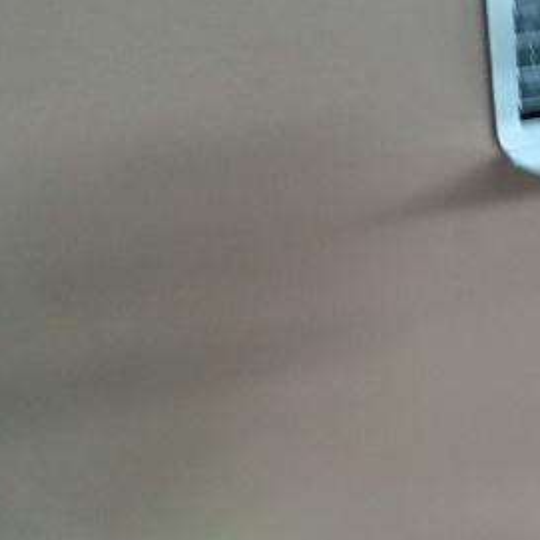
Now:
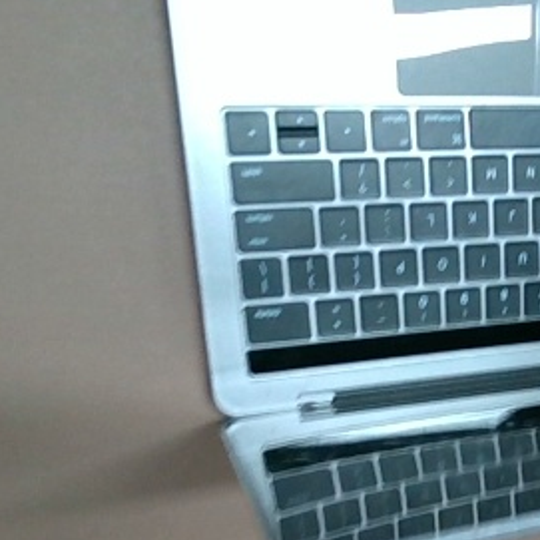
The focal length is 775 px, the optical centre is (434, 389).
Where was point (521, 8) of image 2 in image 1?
out of view
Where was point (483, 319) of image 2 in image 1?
out of view
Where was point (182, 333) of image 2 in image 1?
[476, 93]
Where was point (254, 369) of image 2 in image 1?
[522, 116]
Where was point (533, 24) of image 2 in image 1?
out of view
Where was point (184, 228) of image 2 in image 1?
[479, 18]
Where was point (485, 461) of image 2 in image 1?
out of view
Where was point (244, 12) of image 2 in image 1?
out of view
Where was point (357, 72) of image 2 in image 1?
out of view
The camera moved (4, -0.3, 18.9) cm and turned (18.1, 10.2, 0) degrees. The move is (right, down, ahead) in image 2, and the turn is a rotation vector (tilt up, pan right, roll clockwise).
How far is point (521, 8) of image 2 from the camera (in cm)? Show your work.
In image 1: out of view, so can't triangulate
Depth ≈ 32.2 cm
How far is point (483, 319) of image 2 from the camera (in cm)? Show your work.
In image 1: out of view, so can't triangulate
Depth ≈ 34.9 cm
